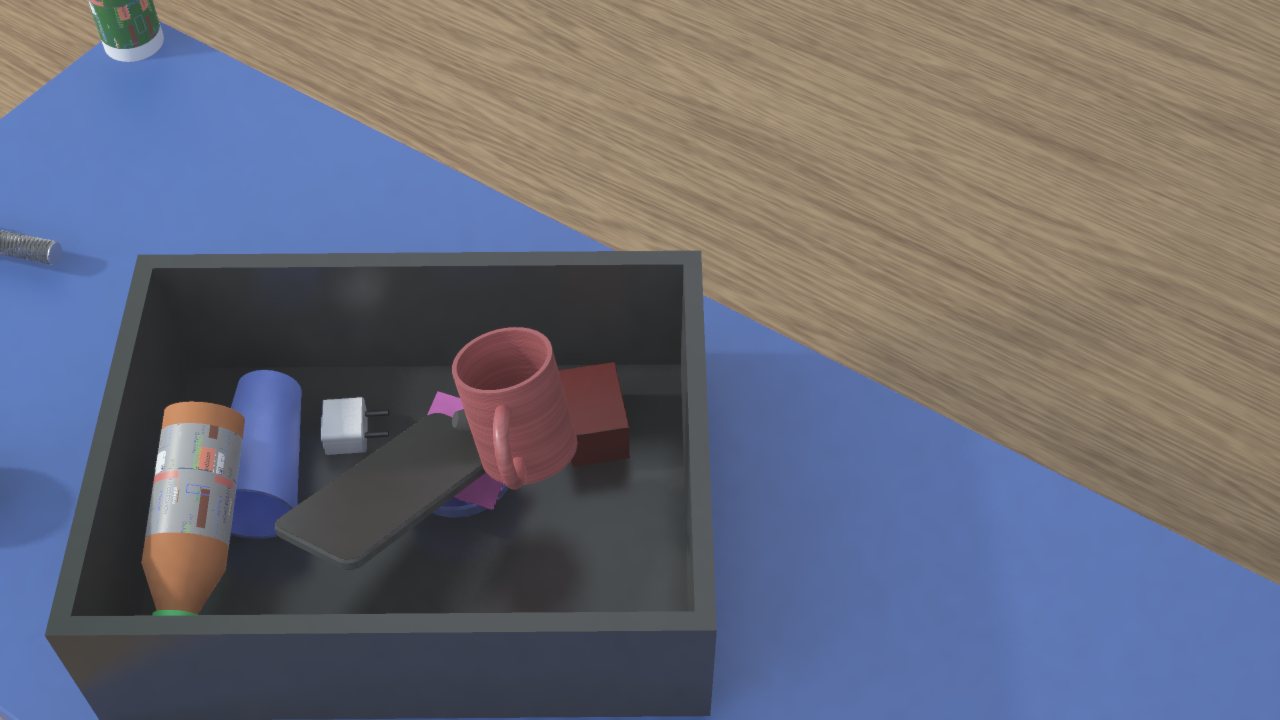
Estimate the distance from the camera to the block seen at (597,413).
about 44.5 in
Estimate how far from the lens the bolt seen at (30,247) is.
about 49.3 in
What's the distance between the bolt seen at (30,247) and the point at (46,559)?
about 10.9 in
